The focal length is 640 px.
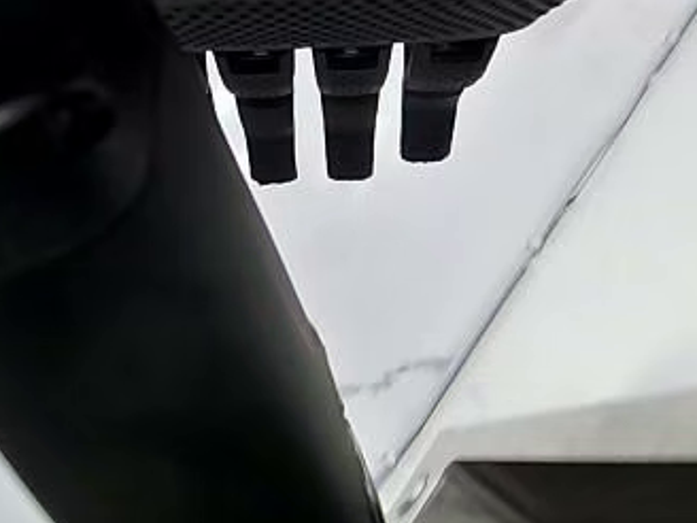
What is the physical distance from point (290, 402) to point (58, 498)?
2.4 centimetres

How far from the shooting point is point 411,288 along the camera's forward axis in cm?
52.6

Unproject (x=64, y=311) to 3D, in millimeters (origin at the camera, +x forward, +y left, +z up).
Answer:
(52, 23, -4)

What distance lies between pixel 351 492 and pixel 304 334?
0.02 metres

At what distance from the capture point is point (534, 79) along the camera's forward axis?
1.924 ft

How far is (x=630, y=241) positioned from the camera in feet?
1.51

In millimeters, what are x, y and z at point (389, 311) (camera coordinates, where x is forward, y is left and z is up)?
(520, -32, -40)

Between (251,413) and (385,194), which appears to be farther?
(385,194)

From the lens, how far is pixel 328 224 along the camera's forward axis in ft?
1.75

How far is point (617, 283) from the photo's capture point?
0.44 m

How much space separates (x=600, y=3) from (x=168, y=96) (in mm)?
664

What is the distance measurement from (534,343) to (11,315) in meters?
0.44

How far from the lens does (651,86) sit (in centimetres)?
58.5

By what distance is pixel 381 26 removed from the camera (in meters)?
0.06

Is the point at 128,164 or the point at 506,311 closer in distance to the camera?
the point at 128,164

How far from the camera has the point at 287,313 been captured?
64 millimetres

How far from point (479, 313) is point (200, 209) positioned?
491mm

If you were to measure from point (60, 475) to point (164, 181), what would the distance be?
0.101 ft

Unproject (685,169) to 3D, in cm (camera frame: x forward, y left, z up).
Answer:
(46.5, -23.8, 6.6)

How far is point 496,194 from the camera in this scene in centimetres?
55.3

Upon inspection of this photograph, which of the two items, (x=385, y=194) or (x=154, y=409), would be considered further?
(x=385, y=194)
